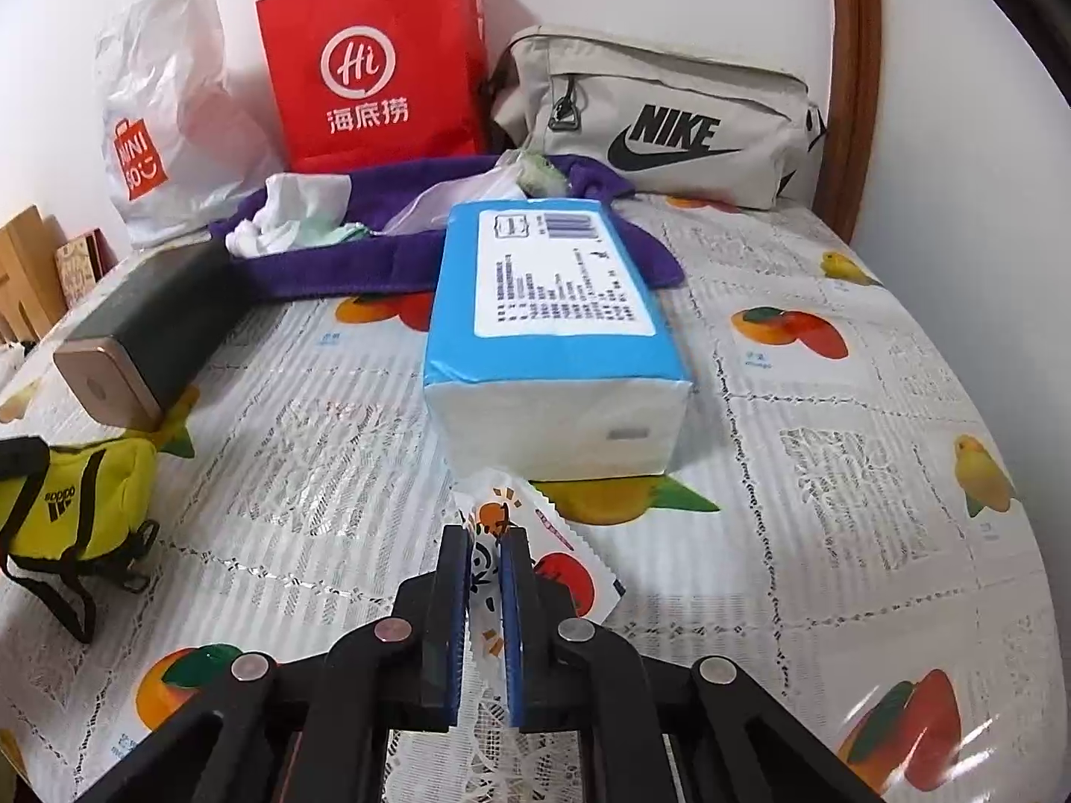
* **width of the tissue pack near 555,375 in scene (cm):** 8.5
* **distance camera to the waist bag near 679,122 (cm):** 35.1
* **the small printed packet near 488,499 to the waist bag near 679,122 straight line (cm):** 42.7
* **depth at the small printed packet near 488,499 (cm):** 14.0
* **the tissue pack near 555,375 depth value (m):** 0.140
